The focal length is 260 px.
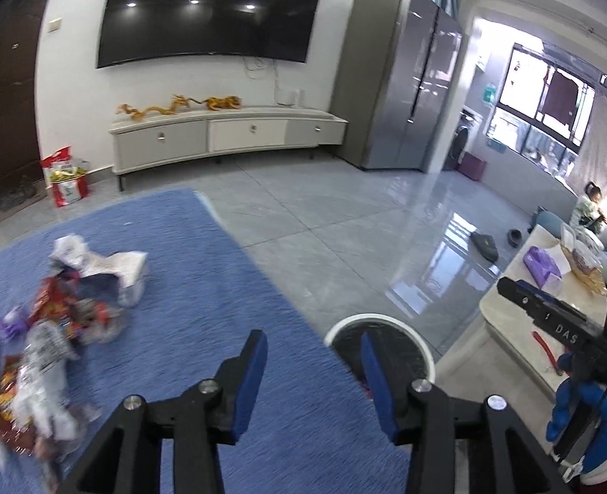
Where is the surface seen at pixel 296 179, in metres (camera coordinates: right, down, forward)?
(-0.048, -0.453, 1.730)

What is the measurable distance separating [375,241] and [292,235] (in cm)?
41.4

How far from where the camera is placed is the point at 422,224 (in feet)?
5.098

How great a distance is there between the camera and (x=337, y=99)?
6.824 ft

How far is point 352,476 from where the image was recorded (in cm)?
15.0

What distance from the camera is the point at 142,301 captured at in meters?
0.256

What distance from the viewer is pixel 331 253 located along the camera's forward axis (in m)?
1.145

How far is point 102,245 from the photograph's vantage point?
12.18 inches

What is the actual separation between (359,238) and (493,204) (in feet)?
7.381

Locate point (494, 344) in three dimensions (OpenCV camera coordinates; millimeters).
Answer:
(374, 184, 390)

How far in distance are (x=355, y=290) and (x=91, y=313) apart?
89.8 centimetres

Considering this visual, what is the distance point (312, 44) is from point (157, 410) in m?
2.383

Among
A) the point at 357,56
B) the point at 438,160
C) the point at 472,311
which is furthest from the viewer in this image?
the point at 438,160

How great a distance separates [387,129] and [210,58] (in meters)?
1.487

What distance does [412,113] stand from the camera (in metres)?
1.984

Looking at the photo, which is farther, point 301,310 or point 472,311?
point 472,311

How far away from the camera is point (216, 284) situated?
29.5 cm

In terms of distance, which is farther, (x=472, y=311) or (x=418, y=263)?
(x=418, y=263)

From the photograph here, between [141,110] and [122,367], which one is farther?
[141,110]

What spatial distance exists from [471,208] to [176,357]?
2.543 meters

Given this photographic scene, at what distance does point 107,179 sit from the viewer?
144.8cm

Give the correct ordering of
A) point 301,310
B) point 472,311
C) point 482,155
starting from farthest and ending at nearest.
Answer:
point 482,155
point 472,311
point 301,310

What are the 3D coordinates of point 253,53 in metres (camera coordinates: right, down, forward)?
(-0.371, -1.396, 1.492)
